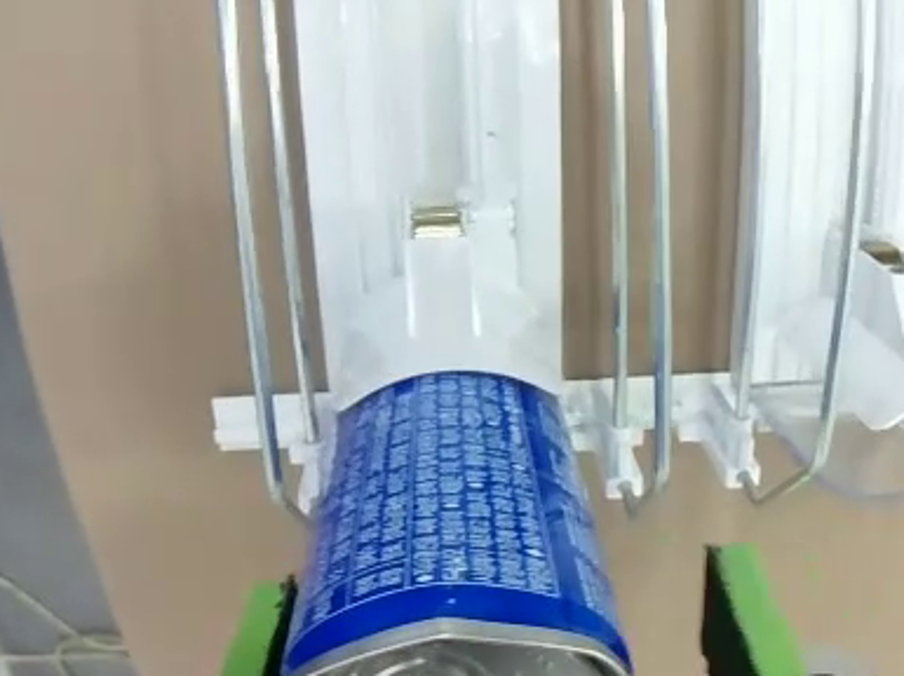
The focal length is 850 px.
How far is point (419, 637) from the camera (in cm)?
10.0
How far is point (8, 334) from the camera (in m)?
1.16
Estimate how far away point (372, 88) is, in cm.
20.3
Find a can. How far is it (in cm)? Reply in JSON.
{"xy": [454, 674], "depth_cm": 10.2}
